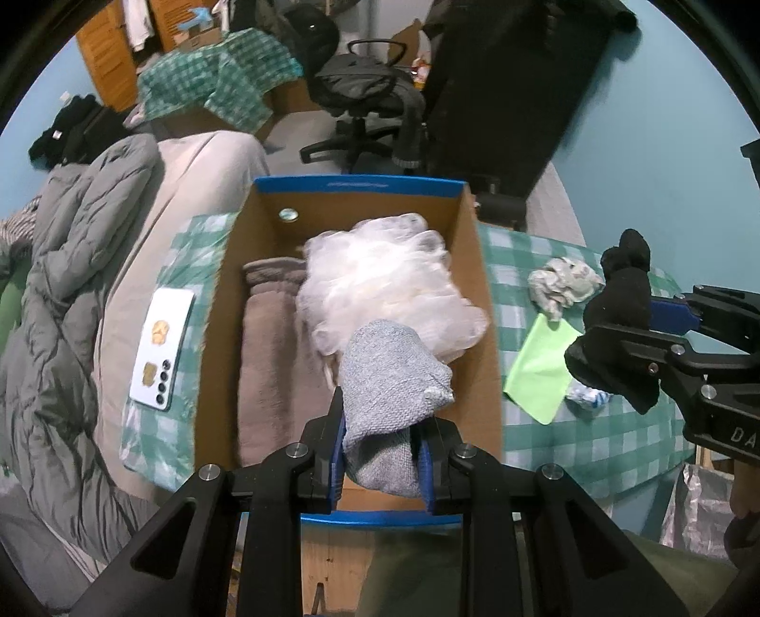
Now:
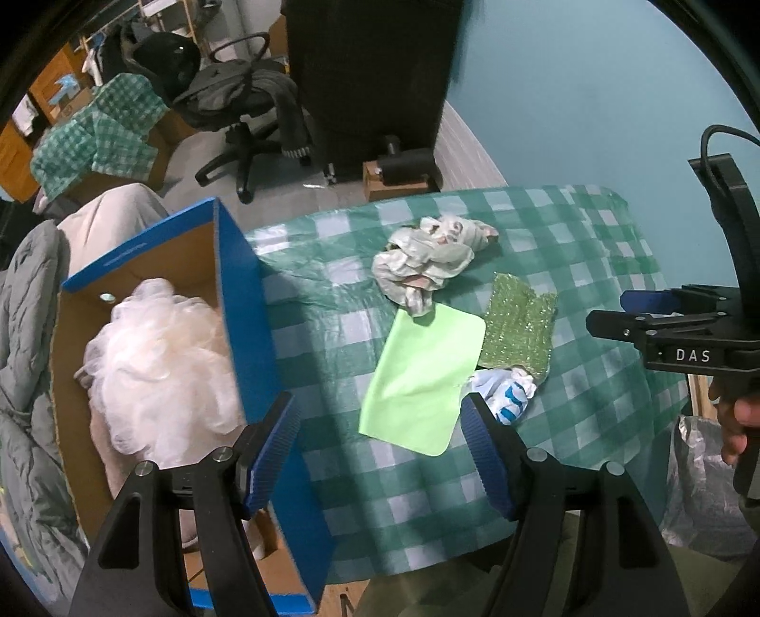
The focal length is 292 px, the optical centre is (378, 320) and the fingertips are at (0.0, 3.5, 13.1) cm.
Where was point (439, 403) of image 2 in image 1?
[553, 386]
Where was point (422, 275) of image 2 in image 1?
[562, 294]
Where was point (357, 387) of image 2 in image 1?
[506, 359]
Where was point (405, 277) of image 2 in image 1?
[553, 292]
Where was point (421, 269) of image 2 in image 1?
[562, 290]
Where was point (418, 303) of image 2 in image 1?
[555, 312]
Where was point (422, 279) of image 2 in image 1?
[561, 297]
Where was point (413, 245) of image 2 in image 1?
[563, 272]
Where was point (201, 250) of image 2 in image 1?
[432, 215]
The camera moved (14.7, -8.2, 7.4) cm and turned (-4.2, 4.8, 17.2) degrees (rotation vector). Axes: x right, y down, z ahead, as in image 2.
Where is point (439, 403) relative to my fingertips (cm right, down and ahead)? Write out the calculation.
Same point in image 1: (553, 386)
Lens distortion: too large to triangulate
Estimated depth ≈ 25.6 cm
Right of the camera ≈ 5.6 cm
Down from the camera ≈ 7.7 cm
From the fingertips = (right, down, depth) - fingertips = (5.6, 7.7, 25.6) - (0.0, 3.5, 13.1) = (5.6, 4.2, 12.5) cm
Between the fingers? no
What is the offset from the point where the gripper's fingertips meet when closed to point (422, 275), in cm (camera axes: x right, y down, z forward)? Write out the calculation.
Same point in image 1: (562, 294)
Lens distortion: too large to triangulate
Estimated depth ≈ 26.5 cm
Right of the camera = (x - centre x) × depth / focal length = (422 - 378) × 26.5 / 292 = 4.0 cm
Down from the camera = (y - centre y) × depth / focal length = (275 - 320) × 26.5 / 292 = -4.1 cm
From the fingertips = (right, down, depth) - fingertips = (4.0, -4.1, 26.5) - (0.0, 3.5, 13.1) = (4.0, -7.6, 13.4) cm
Between the fingers? no
